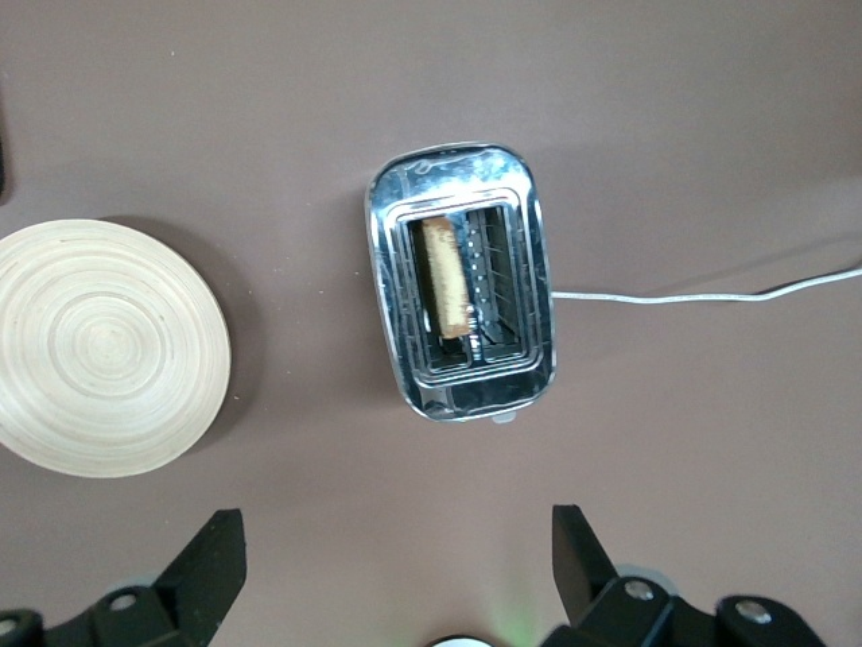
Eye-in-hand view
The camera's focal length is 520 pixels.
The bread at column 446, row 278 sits 318 millimeters from the gripper's fingertips.
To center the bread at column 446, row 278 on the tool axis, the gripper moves 24 millimeters to the right and 66 millimeters up.
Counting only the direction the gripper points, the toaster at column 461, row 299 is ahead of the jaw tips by 313 millimeters.
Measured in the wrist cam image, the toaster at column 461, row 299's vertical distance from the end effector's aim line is 47 millimeters up.
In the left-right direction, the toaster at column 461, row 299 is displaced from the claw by 38 millimeters to the right.
